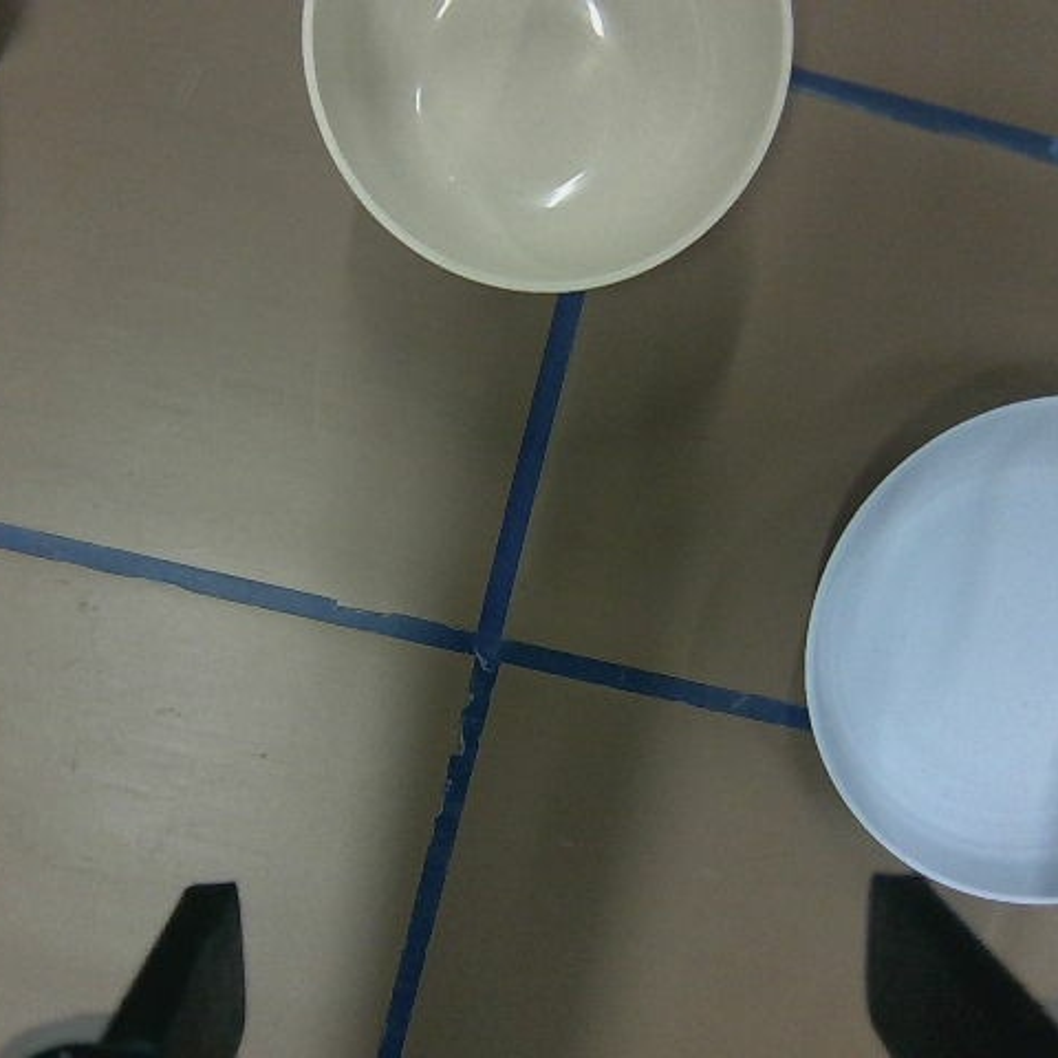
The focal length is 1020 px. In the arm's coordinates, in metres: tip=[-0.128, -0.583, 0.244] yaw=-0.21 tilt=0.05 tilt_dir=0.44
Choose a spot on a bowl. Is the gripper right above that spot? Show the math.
Bowl: pixel (547, 144)
Going straight down, the gripper lands at: (481, 625)
Error right in the picture ≈ 0.028 m
Error up in the picture ≈ 0.182 m
Picture right, in the arm's axes = (cos(yaw), sin(yaw)) = (cos(-0.21), sin(-0.21)) = (0.978, -0.208)
Picture up, in the arm's axes = (-sin(yaw), cos(yaw)) = (0.208, 0.978)
Move = error right · picture right + error up · picture up = 0.028 · (0.978, -0.208) + 0.182 · (0.208, 0.978) = (0.065, 0.172) m
New position = tip + move = (-0.128, -0.583) + (0.065, 0.172) = (-0.063, -0.411) m
Distance to move = √(0.065² + 0.172²) = 0.184 m
Lined up (within 0.02 m)? 0.184 ≥ 0.02, so no
